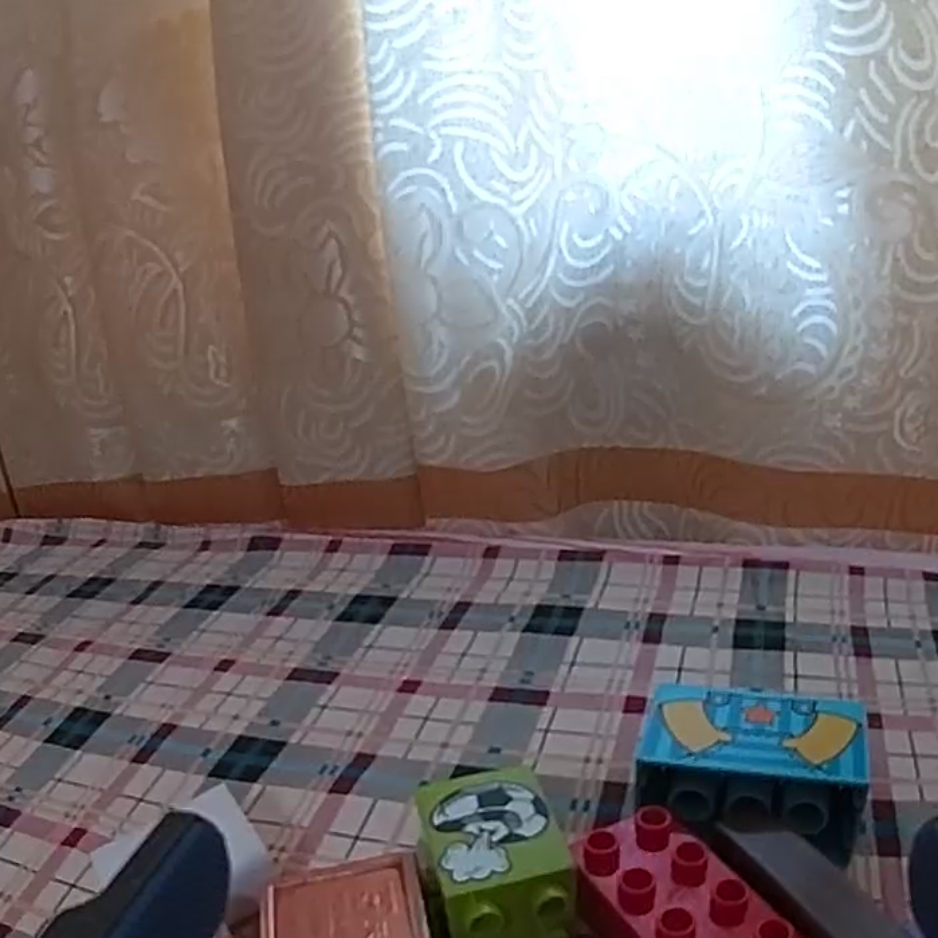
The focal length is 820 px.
<question>Would the plaid cloth located at <54, 690> have to move rightward in the picture to reach its centre?
1. yes
2. no</question>
<answer>1</answer>
<question>Measuring how far the green cube located at <490, 858> is from the red brick located at <698, 925>, with the tape's end hooked on the green cube located at <490, 858>, which way does the tape run across the photo: right or left?
1. left
2. right</question>
<answer>2</answer>
<question>For a vector drawn from the red brick located at <698, 925> to the green cube located at <490, 858> in image coordinates, does its horizontal component point right or left?
1. left
2. right</question>
<answer>1</answer>
<question>If the photo is trimmed a little at a time from the bottom, which of the red brick located at <698, 925> or the blue brick located at <752, 764> gets cut off first?
1. the blue brick
2. the red brick</question>
<answer>2</answer>
